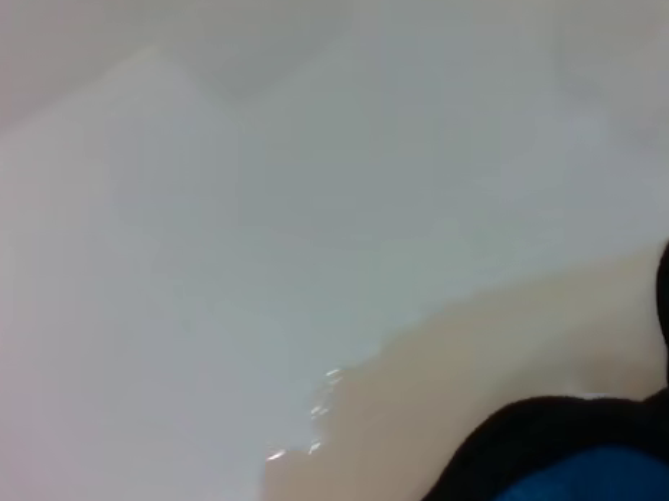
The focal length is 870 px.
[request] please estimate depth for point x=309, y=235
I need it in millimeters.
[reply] 255mm
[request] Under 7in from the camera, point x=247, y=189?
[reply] Nope
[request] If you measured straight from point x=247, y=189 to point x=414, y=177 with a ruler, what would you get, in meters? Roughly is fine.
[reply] 0.05m
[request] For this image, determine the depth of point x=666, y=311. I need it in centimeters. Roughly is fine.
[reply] 21cm
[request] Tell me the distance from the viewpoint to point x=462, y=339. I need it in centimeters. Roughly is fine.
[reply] 23cm
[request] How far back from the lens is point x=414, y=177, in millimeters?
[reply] 244mm
